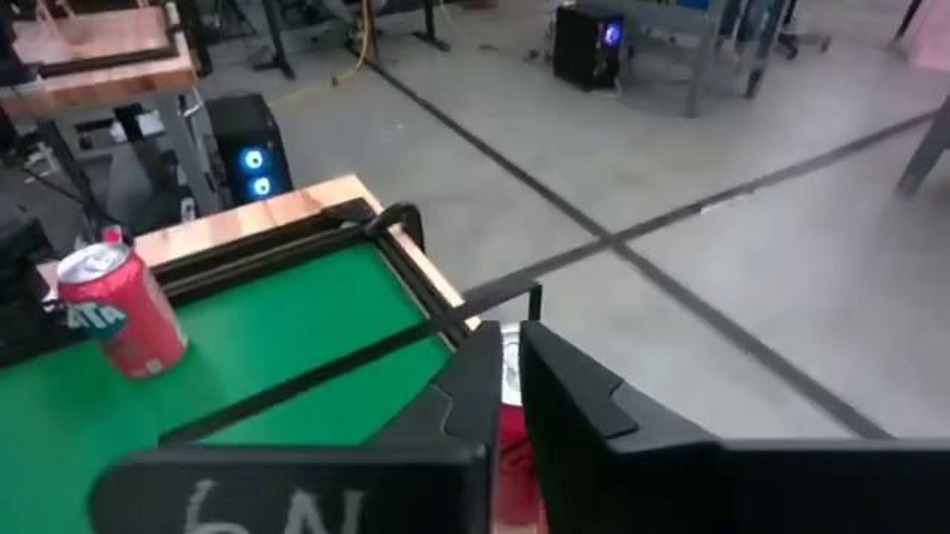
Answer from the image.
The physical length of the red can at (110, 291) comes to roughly 5 inches.
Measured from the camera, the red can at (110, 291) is 16 inches away.
